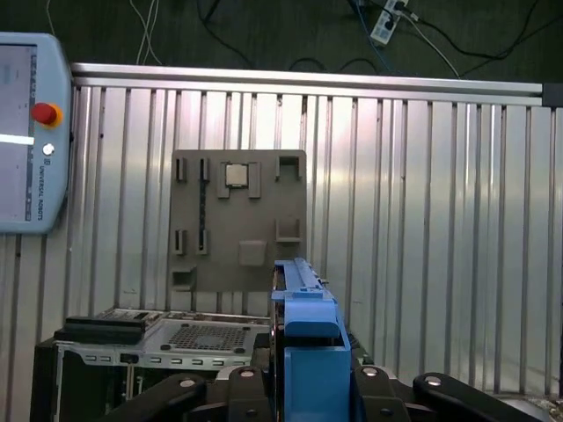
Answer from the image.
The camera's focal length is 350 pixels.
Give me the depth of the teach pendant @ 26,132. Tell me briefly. About 0.514m from the camera.
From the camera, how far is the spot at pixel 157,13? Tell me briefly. 1.417m or so.
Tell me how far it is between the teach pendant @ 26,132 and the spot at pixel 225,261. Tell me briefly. I'd say 0.353m.
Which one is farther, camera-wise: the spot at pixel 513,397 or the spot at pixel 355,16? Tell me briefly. That would be the spot at pixel 355,16.
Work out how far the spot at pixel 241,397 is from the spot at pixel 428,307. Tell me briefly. That's roughly 0.521m.
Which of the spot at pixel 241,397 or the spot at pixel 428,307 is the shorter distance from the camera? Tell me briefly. It's the spot at pixel 241,397.
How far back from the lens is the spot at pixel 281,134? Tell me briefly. It's roughly 0.554m from the lens.
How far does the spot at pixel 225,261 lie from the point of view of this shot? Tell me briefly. The depth is 0.534m.
